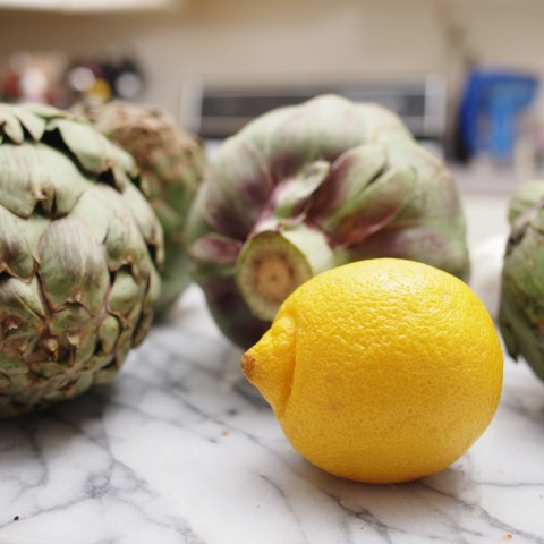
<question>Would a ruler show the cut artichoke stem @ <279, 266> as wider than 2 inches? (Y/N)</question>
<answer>N</answer>
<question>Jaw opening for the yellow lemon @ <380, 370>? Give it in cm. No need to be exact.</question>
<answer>Probably around 7 centimeters.</answer>
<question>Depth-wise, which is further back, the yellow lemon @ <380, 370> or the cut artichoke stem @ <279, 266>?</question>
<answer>It would be the cut artichoke stem.</answer>
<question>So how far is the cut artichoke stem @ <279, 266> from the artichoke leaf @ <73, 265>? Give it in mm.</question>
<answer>My estimate is 80 millimeters.</answer>
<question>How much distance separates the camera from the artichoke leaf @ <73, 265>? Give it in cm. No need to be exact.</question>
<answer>37 centimeters, roughly.</answer>
